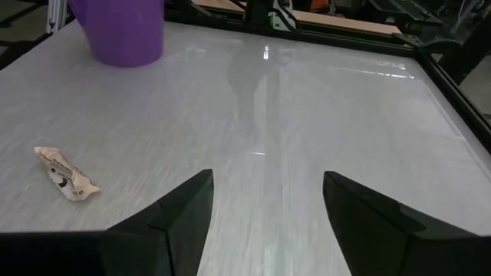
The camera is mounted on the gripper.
Along where the gripper points, the separation between its tips and the purple bucket @ (121, 23) is twenty-eight centimetres.
The TCP, moving up or down in the tool frame to center on the purple bucket @ (121, 23), needs to go nine centimetres up.
The horizontal offset in the image from the tool tip to the purple bucket @ (121, 23) is eighteen centimetres to the left.
